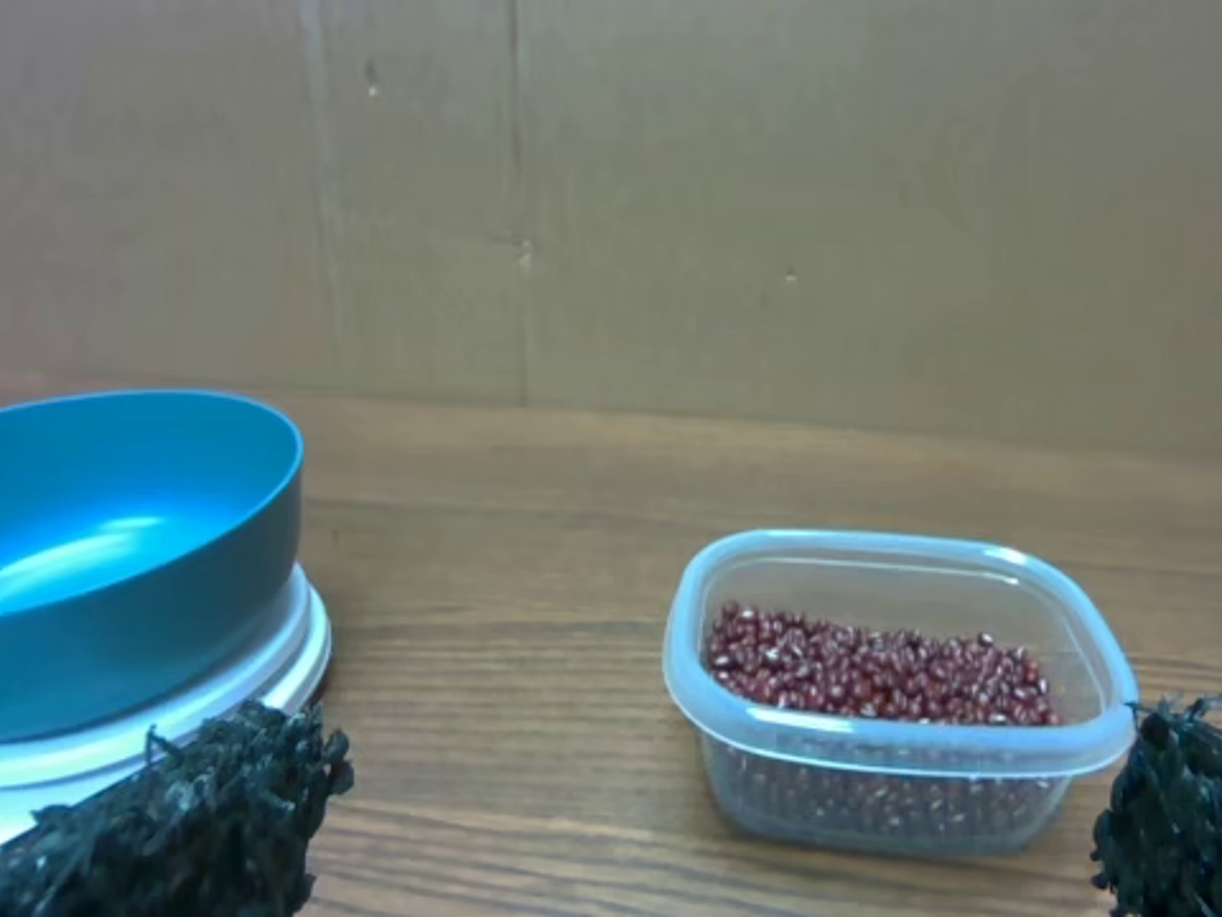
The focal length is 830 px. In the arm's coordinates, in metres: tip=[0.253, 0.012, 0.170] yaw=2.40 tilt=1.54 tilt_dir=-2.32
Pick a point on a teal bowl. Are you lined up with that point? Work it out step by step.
Teal bowl: pixel (110, 523)
Where the gripper would land, going straight down: below the image
Gap right in the image ≈ -0.269 m
Gap up in the image ≈ 0.242 m
Image right, in the arm's axes = (cos(yaw), sin(yaw)) = (cos(2.40), sin(2.40)) = (-0.737, 0.675)
Image up, in the arm's axes = (-sin(yaw), cos(yaw)) = (-0.675, -0.737)
Move = gap right × image right + gap up × image up = -0.269 × (-0.737, 0.675) + 0.242 × (-0.675, -0.737) = (0.035, -0.360) m
Target = tip + move = (0.253, 0.012) + (0.035, -0.360) = (0.288, -0.348) m
Distance to move = √(0.035² + (-0.360)²) = 0.362 m
Lined up (within 0.02 m)? 0.362 ≥ 0.02, so no
